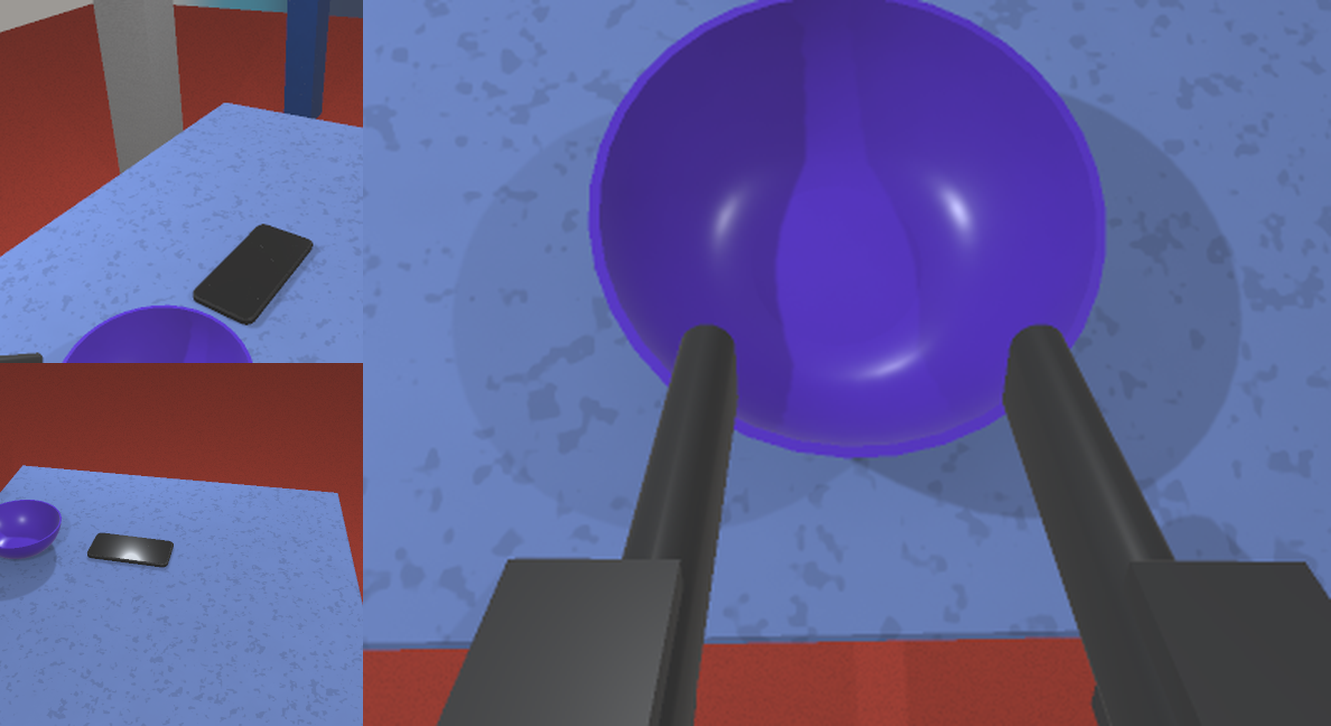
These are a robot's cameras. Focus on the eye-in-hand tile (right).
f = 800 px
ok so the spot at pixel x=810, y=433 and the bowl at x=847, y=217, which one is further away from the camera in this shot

The bowl at x=847, y=217 is deeper.

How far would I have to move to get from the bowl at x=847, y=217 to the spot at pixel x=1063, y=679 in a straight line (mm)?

963 mm

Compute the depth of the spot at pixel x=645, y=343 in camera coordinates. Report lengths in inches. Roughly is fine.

Approximately 8 in.

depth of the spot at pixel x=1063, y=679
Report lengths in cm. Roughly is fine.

108 cm, roughly.

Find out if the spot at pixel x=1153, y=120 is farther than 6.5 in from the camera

Yep

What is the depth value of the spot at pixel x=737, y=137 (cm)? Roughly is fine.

The spot at pixel x=737, y=137 sits about 26 cm away.

